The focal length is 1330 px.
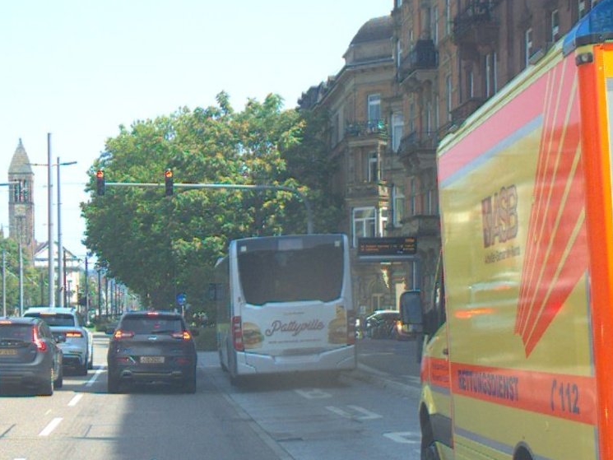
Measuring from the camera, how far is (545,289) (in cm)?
653

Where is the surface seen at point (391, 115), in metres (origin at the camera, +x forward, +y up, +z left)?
(69.96, 5.60, -4.32)

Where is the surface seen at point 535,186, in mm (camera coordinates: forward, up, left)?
(6637, 197, -1106)

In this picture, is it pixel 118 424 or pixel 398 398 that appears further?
pixel 398 398

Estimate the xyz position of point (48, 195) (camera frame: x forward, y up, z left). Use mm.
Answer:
(64675, 1641, 12689)

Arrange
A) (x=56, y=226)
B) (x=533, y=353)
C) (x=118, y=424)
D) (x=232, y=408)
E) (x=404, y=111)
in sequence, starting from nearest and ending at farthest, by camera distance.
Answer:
1. (x=533, y=353)
2. (x=118, y=424)
3. (x=232, y=408)
4. (x=404, y=111)
5. (x=56, y=226)

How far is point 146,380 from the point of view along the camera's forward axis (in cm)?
2677

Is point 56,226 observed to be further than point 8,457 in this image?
Yes

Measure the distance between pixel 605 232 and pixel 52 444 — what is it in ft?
36.8

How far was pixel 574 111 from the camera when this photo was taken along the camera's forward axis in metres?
6.07

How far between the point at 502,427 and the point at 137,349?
758 inches

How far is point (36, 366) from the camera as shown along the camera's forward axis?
24.8 metres

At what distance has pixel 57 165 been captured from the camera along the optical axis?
64.9 m

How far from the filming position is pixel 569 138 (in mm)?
6039

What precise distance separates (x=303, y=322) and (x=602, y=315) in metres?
21.3

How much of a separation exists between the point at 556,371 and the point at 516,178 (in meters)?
0.98

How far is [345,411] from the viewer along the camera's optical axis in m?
20.8

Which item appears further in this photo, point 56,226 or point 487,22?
point 56,226

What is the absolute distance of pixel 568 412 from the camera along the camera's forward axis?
20.4 feet

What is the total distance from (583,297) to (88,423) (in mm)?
14000

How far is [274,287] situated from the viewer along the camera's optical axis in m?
27.0

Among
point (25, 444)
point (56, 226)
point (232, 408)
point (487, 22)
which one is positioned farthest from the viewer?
point (56, 226)

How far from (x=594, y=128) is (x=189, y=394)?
21423mm
